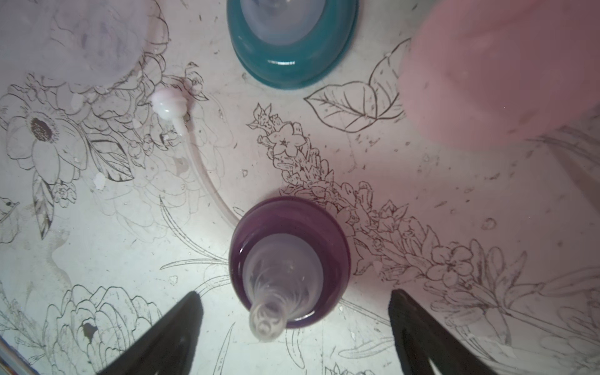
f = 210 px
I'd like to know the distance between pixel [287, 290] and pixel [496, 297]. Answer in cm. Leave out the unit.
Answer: 10.8
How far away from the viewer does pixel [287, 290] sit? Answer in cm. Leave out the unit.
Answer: 8.9
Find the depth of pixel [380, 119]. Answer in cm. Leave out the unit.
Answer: 11.4
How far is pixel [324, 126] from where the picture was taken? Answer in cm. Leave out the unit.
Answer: 12.0
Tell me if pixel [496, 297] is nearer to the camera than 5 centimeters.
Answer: No
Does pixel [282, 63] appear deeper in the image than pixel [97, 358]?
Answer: No
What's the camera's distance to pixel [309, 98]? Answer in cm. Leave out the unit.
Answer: 12.1
